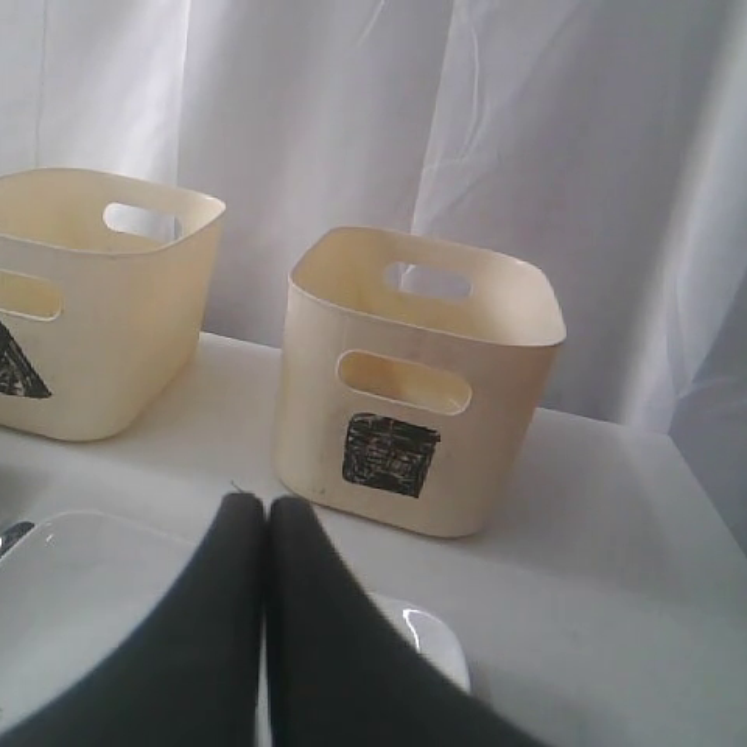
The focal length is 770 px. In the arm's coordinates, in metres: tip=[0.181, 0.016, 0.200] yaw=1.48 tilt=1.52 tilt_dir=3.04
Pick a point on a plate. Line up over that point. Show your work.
Plate: pixel (52, 624)
Spot straight below the gripper: below the image
Offset right in the image ~ -0.078 m
Offset up in the image ~ 0.197 m
Image right, in the arm's axes = (cos(yaw), sin(yaw)) = (cos(1.48), sin(1.48)) = (0.091, 0.996)
Image up, in the arm's axes = (-sin(yaw), cos(yaw)) = (-0.996, 0.091)
Move = offset right * image right + offset up * image up = -0.078 * (0.091, 0.996) + 0.197 * (-0.996, 0.091) = (-0.203, -0.060) m
Target = tip + move = (0.181, 0.016) + (-0.203, -0.060) = (-0.022, -0.044) m
Distance to move = sqrt((-0.203)**2 + (-0.060)**2) = 0.212 m
Lined up to begin with (within 0.02 m)? 0.212 >= 0.02, so no
